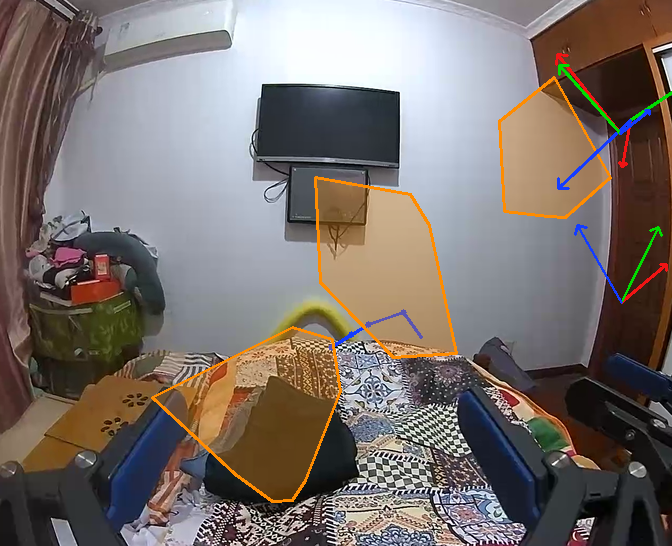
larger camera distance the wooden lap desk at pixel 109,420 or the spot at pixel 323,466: wooden lap desk at pixel 109,420
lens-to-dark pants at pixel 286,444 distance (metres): 0.58
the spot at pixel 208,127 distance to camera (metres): 1.54
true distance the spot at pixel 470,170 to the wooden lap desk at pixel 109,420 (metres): 1.98
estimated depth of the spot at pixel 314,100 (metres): 1.51
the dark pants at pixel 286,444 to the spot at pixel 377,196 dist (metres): 1.37
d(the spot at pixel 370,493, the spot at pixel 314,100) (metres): 1.65
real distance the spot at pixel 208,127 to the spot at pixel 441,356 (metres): 1.57
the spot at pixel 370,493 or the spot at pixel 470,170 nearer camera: spot at pixel 370,493
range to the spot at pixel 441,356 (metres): 1.05
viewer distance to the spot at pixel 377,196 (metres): 1.68
